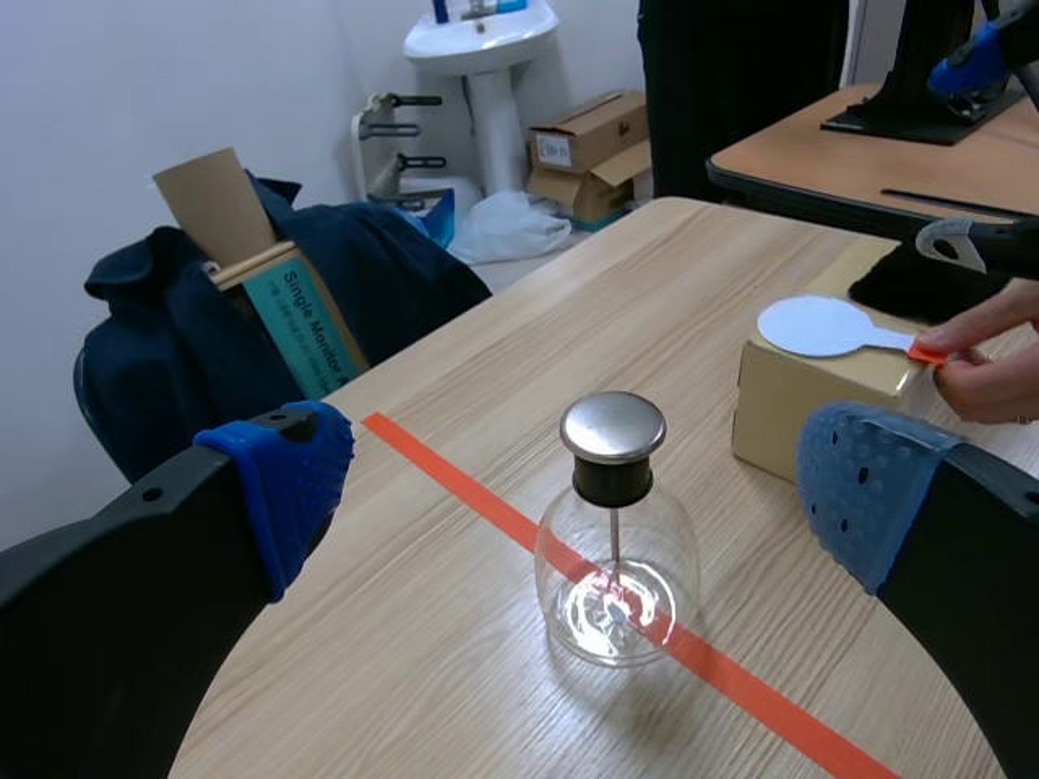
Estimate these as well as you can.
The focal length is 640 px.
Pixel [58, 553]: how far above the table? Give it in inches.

12.3

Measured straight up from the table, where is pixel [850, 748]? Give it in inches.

0.0

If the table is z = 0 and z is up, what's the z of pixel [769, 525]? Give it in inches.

0.0

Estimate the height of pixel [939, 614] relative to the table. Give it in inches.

10.6

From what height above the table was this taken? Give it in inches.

14.0

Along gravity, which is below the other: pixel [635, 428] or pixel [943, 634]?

pixel [635, 428]

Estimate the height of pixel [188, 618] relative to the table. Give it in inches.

11.4

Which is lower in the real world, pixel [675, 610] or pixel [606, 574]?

pixel [675, 610]

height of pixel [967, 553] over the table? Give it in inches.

11.1

